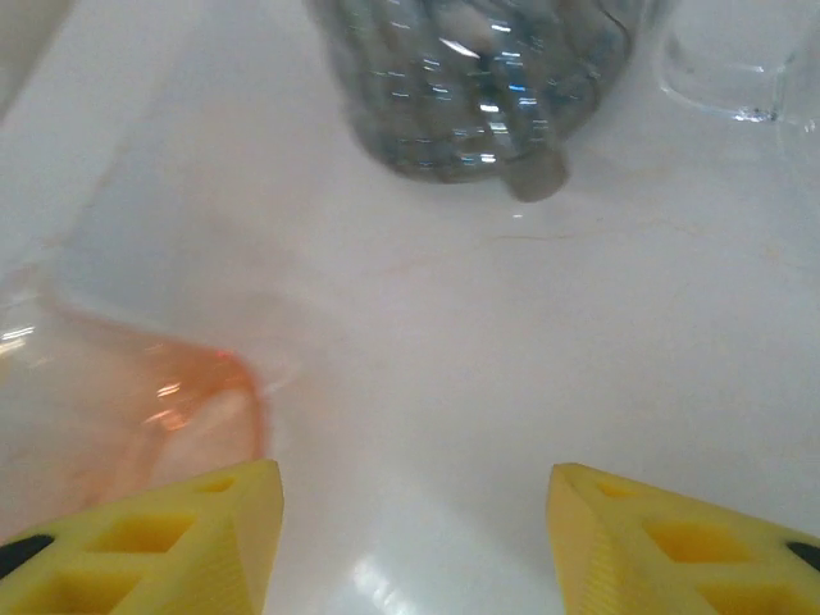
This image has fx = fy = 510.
The side of the gripper that the dripper at (115, 399) is on is the left.
The approach depth from the fingertips to the dripper at (115, 399) is about 12.6 cm.
